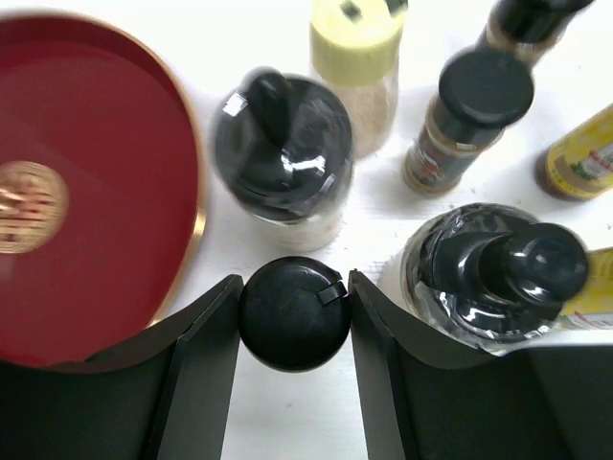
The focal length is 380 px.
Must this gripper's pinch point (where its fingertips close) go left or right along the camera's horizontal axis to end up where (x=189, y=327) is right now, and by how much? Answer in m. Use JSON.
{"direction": "left", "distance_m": 0.024}

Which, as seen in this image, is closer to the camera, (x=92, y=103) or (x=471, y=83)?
(x=471, y=83)

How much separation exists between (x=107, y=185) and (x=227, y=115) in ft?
0.531

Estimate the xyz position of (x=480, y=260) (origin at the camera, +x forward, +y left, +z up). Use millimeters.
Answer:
(131, -60, -9)

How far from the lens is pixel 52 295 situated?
0.260 metres

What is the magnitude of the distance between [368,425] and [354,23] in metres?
0.166

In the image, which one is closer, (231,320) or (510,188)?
(231,320)

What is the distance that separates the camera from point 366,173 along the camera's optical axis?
268 mm

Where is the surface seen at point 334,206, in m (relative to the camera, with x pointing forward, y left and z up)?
(0.179, -0.013, 0.013)

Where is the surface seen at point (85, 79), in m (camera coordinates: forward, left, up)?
(0.298, 0.178, 0.123)

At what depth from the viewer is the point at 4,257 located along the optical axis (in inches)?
10.55

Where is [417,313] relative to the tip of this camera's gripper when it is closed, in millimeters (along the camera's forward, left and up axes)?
(9, -51, -14)

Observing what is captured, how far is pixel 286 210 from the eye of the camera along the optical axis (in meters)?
0.159

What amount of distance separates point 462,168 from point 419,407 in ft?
0.612

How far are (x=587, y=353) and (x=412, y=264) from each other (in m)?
0.126

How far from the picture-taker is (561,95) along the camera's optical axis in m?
0.272

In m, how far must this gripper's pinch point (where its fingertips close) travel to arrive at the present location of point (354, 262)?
0.112

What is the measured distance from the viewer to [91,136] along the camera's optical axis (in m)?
0.286

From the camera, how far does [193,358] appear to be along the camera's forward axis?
85 mm

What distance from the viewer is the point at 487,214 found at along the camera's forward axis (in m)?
0.148

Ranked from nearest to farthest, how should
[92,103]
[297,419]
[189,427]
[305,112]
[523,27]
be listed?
1. [189,427]
2. [305,112]
3. [523,27]
4. [297,419]
5. [92,103]

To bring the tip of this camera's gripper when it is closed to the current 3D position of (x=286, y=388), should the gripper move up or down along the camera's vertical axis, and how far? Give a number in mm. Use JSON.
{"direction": "down", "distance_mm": 80}

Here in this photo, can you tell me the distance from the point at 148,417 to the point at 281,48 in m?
0.293

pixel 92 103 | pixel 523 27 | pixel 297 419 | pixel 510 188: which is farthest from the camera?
pixel 92 103

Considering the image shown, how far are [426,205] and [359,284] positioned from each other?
153 millimetres

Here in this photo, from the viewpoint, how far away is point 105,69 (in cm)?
29.8

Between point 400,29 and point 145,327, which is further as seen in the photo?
point 145,327
